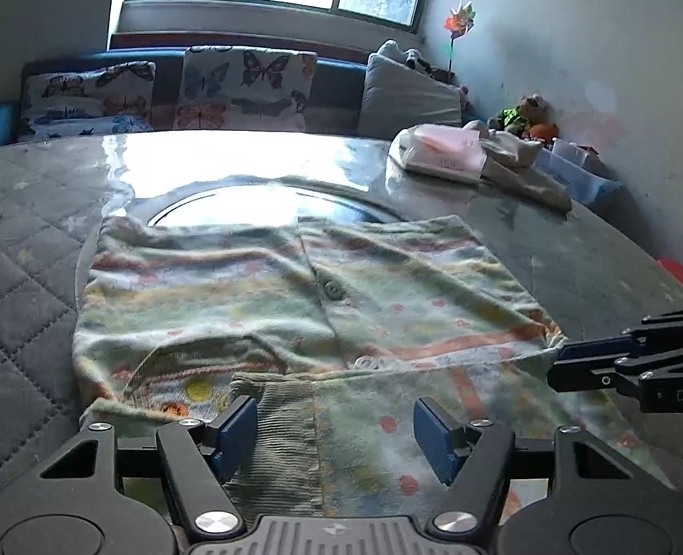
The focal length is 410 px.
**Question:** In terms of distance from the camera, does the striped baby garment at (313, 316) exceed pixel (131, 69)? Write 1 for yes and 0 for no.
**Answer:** 0

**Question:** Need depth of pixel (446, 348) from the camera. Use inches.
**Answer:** 9.6 in

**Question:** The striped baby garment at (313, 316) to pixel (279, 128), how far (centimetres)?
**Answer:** 168.8 cm

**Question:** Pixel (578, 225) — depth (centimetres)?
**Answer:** 55.8 cm

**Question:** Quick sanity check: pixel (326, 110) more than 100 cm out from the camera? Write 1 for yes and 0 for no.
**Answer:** 1

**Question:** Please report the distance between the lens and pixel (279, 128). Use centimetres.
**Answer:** 176.4 cm

